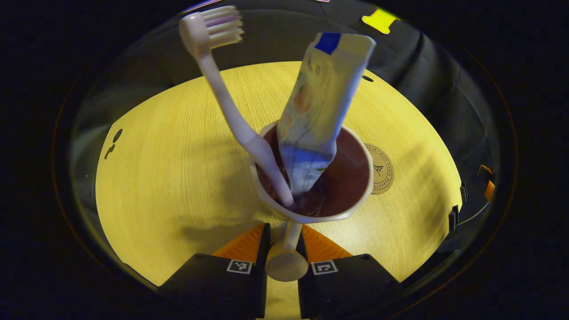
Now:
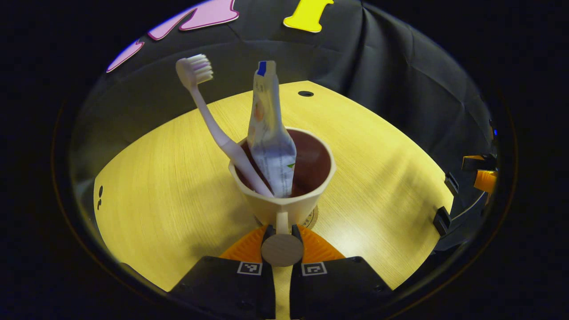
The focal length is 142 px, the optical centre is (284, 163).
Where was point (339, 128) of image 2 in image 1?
[401, 115]
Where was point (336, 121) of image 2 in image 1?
[398, 108]
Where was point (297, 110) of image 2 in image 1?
[368, 88]
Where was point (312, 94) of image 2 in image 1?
[375, 80]
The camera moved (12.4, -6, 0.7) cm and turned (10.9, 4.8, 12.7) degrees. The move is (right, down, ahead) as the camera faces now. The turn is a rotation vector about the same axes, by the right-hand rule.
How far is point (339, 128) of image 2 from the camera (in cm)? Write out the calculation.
Same point in image 1: (401, 115)
Lens distortion: too large to triangulate
Estimated depth ≈ 30.6 cm
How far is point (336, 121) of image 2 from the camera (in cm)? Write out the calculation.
Same point in image 1: (398, 108)
Lens distortion: too large to triangulate
Estimated depth ≈ 32.5 cm
